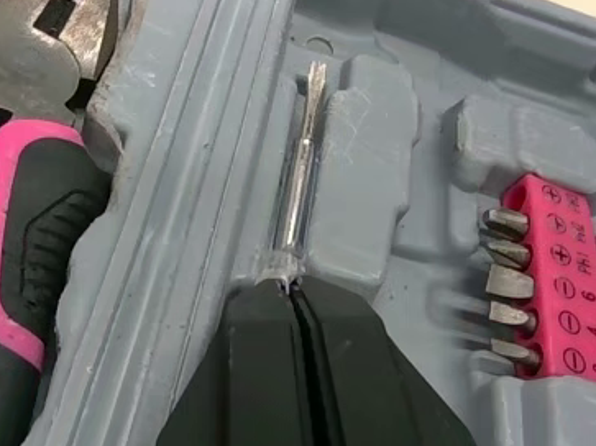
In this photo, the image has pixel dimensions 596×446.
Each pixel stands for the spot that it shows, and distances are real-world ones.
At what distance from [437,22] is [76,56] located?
0.322 feet

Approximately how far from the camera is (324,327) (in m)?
0.081

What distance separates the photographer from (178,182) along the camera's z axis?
4.55 inches

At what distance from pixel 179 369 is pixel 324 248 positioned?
1.43 inches

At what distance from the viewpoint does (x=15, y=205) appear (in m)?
0.101

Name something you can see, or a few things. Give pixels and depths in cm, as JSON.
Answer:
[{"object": "slim metal shaft", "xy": [293, 171], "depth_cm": 12.9}]

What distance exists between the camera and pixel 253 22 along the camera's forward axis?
144 millimetres

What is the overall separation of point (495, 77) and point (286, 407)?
0.471 ft

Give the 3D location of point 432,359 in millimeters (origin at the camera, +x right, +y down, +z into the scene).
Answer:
(26, 27, 126)

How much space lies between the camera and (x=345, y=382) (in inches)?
2.68

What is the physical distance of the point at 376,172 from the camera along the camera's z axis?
5.22 inches

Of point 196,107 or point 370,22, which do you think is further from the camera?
point 370,22

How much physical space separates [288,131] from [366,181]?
0.019 m

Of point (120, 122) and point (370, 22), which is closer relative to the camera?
point (120, 122)

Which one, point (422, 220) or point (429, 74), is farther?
point (429, 74)

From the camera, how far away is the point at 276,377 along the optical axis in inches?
2.80

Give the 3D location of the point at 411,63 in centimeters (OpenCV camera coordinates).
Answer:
(3.0, -4.3, 17.7)

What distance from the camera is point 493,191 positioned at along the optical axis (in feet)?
0.481
